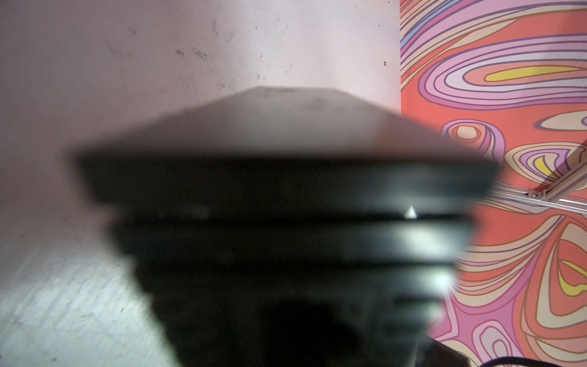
In terms of distance to the camera, between the surface at 142,33 and the surface at 504,201 the larger belongs to the surface at 504,201.
Going straight from the surface at 83,275 to the surface at 88,303 covers 1.4 cm.
The surface at 248,63 appears at a camera distance of 13.8 cm.
